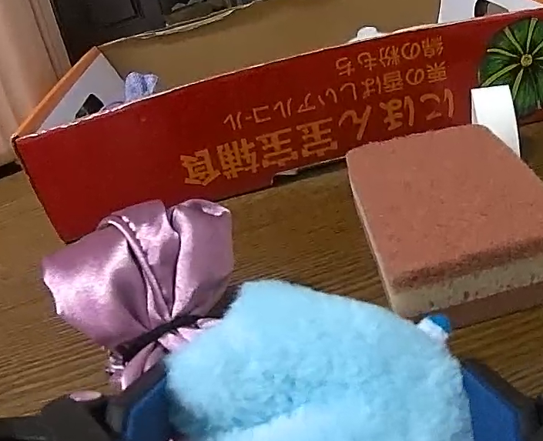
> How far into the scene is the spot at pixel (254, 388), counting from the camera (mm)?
124 millimetres.
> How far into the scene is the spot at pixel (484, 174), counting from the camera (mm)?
217 millimetres.
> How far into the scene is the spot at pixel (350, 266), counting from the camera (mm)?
243 millimetres.
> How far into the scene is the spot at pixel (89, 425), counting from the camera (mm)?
90 millimetres.
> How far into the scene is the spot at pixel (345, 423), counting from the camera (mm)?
118 millimetres.
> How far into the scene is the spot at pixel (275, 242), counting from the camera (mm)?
274 millimetres.
